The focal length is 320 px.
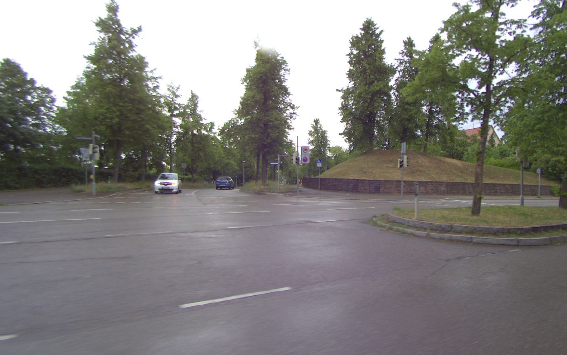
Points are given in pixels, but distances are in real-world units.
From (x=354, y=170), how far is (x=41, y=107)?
27.0m

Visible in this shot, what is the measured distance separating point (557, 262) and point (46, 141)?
31.2 m

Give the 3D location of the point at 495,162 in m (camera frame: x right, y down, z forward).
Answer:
(30.26, -2.11, 44.85)

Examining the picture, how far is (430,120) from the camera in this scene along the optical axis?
124 ft

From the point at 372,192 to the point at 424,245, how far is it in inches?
826

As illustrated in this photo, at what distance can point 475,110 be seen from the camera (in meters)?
10.6

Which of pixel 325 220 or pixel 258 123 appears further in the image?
pixel 258 123

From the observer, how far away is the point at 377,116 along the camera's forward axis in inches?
1678

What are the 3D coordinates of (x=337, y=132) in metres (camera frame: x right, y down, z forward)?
(6.70, -5.38, 39.62)

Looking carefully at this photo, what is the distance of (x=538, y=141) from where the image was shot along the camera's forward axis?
1276cm

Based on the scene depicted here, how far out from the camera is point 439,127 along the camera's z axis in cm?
3778

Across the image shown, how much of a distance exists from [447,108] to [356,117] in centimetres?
2702

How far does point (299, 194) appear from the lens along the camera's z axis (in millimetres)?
23455

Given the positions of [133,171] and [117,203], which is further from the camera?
[133,171]

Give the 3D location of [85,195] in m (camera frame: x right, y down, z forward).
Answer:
(-11.09, 0.95, 18.28)

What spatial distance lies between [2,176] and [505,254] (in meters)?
27.2

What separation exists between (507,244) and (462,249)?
168cm

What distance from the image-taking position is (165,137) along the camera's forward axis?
131 feet

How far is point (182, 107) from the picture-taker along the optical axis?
40209mm

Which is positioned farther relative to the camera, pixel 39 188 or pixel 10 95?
pixel 10 95

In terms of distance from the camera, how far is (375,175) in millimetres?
29458

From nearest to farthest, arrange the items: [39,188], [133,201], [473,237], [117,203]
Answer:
[473,237], [117,203], [133,201], [39,188]

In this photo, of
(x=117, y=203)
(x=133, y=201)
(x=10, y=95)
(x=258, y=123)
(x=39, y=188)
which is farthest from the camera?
(x=258, y=123)
